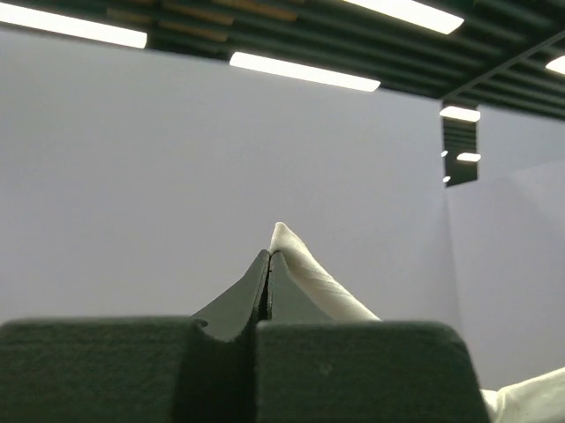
Does the camera see pixel (x=342, y=129) at a greater distance than pixel (x=87, y=176)?
Options: No | Yes
Answer: Yes
For this image, is the camera closer to pixel (x=326, y=94) or not, when compared with pixel (x=226, y=295)?
Options: Yes | No
Answer: No
How far off is pixel (x=537, y=226) from whoever took this picture?
Options: 529mm | 848mm
Answer: 848mm
depth from camera for pixel (x=455, y=313)
Options: 523mm | 2009mm | 267mm | 1025mm
Answer: 1025mm
Is pixel (x=162, y=72) in excess of 1700mm from the lens?
Options: No | Yes
Answer: No
how far apart pixel (x=455, y=313) and pixel (x=326, y=94)
Options: 1077mm | 743mm
Answer: 743mm
